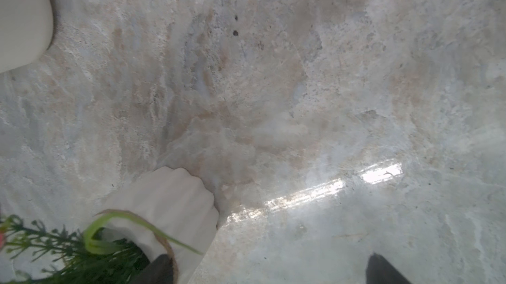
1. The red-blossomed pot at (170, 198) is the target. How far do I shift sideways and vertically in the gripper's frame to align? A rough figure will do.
9 cm left, then 5 cm down
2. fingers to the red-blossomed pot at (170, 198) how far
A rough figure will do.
14 cm
